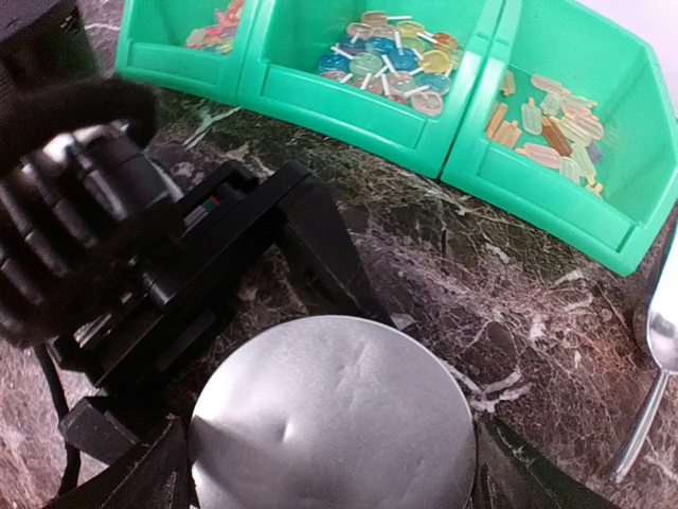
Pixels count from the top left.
The round silver lid stays put; to reach it, must the green bin seen at (556, 39) move farther from the camera or closer to it? Closer
if the gripper shifts left, is it moving away from the green bin seen at (556, 39)? Answer yes or no. Yes
Looking at the picture, is the green bin seen at (556, 39) down or up from the round silver lid? Just say which. Up
What horizontal direction, left or right, takes the green bin seen at (556, 39) to the round silver lid in this picture? Left
